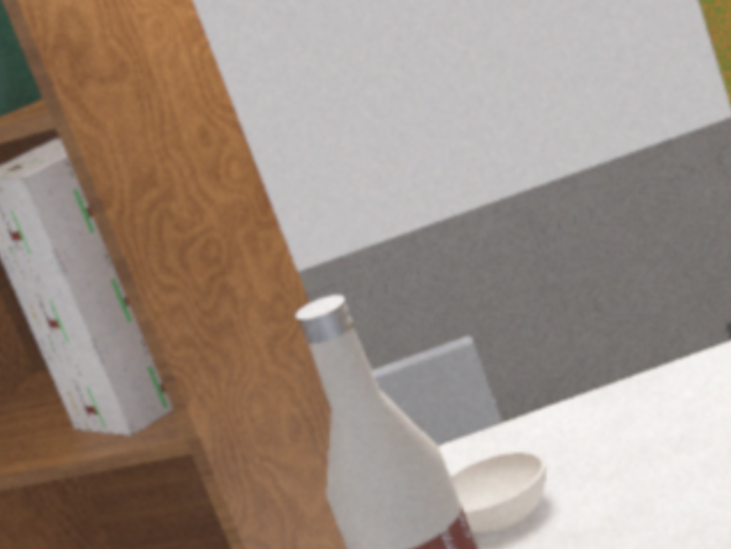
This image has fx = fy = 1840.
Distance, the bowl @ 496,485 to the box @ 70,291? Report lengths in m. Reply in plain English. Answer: About 0.45 meters, straight-line.
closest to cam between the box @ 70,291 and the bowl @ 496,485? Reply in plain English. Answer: Closer: the box
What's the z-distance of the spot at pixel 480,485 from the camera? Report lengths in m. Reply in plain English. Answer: Roughly 1.50 meters from the viewpoint.
